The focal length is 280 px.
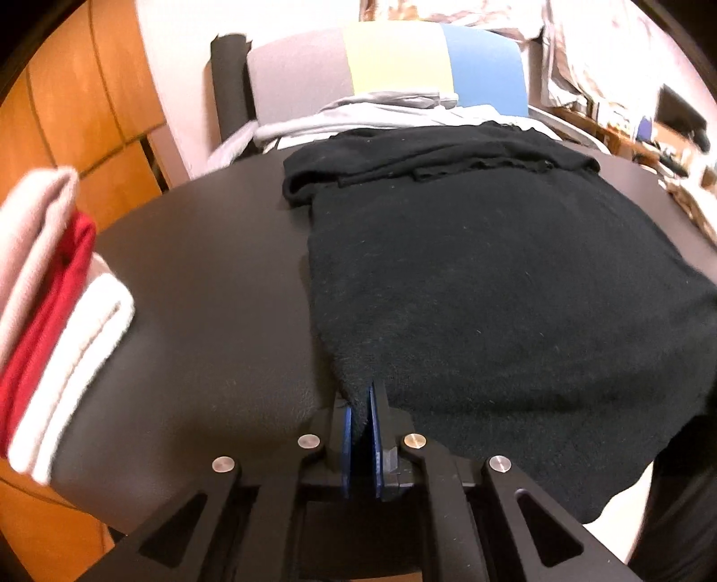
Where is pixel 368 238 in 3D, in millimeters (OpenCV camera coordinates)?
(7, -52, 189)

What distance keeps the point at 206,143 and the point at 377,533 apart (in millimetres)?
1494

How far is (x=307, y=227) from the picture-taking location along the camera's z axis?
23.3 centimetres

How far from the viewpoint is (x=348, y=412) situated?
9.4cm

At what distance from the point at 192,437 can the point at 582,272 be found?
0.892 ft

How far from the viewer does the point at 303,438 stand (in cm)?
7.8

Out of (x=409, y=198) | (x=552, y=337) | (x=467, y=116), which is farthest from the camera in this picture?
(x=467, y=116)

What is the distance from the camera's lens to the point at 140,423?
0.13m

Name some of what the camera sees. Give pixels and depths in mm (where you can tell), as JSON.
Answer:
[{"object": "black garment", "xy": [493, 290], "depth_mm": 144}, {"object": "dark round table", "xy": [202, 277], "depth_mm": 215}, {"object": "chair", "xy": [394, 63]}]

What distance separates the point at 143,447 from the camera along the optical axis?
12.2cm

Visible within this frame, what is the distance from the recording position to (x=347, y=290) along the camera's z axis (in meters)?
0.16

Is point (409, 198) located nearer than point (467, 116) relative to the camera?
Yes

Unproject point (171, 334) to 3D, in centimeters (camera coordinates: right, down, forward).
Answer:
(-14.3, 1.7, 17.8)

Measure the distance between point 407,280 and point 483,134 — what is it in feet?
0.90

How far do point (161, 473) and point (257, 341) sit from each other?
0.352ft

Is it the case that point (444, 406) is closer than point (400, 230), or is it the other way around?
point (444, 406)

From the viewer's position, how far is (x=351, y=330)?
0.14 m

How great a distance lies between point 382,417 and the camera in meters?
0.09
